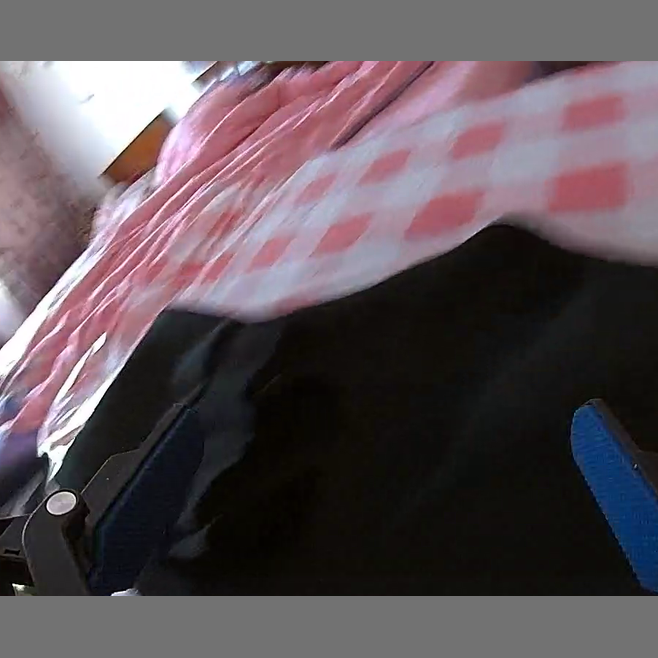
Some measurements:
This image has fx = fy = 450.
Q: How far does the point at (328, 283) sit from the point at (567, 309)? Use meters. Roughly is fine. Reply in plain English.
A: Roughly 0.21 metres in a straight line.
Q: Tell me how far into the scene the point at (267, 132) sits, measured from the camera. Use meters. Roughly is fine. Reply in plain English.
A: The point at (267, 132) sits about 1.23 metres away.
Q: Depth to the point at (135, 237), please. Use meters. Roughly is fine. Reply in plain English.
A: 1.29 metres from the camera.
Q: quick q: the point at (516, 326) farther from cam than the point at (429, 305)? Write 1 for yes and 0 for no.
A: 0
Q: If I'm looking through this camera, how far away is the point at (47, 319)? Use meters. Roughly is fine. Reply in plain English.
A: Roughly 1.18 metres.
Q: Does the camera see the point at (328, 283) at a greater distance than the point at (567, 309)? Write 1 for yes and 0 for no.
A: 1
